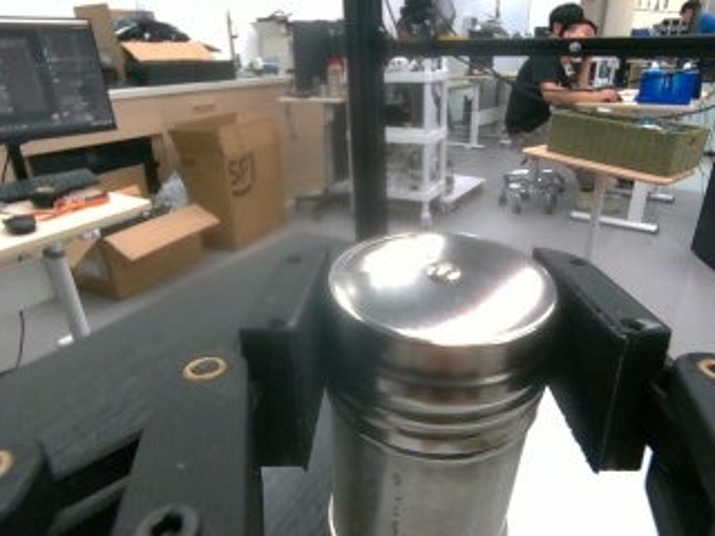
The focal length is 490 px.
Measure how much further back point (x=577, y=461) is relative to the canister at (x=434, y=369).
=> about 388 millimeters
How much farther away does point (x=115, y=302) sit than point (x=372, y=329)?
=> about 2100 millimeters
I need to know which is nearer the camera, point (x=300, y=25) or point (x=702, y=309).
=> point (x=702, y=309)
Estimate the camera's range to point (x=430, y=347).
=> about 64 millimeters
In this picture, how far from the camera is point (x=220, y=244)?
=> about 2646 millimeters
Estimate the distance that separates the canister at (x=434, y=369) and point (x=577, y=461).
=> about 469 millimeters
